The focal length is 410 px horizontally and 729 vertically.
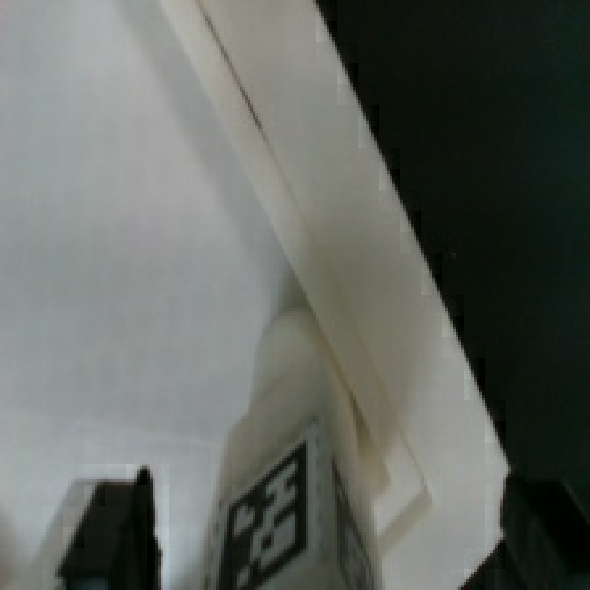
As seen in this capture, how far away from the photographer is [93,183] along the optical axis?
129 mm

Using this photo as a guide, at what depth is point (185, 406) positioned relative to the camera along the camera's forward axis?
0.473ft

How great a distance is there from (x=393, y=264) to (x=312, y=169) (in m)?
0.026

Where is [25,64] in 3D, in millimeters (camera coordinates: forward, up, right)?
(122, 37, -80)

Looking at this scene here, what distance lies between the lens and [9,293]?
0.445ft

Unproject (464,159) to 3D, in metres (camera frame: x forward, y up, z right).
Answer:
(0.131, 0.023, 0.052)

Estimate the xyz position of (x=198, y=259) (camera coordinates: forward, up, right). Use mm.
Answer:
(134, 6, -32)

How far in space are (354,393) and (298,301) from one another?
30 millimetres

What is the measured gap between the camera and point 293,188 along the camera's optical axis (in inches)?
4.11

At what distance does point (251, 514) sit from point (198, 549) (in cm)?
7.6

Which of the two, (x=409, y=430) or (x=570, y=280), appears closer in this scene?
(x=409, y=430)

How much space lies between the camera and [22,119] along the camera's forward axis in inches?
4.92

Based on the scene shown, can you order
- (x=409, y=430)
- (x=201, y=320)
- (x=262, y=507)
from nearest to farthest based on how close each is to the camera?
(x=262, y=507)
(x=409, y=430)
(x=201, y=320)

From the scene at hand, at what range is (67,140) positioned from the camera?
12.7cm

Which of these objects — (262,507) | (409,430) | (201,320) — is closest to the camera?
(262,507)

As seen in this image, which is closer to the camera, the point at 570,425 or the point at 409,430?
the point at 409,430

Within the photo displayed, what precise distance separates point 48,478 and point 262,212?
95 mm

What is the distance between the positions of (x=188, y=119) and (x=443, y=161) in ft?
0.261

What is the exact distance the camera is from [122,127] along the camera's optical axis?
126 millimetres

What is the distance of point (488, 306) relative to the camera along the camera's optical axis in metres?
0.141

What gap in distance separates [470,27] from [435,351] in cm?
5.6

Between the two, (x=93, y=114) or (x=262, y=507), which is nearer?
(x=262, y=507)

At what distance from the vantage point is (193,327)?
0.138 m
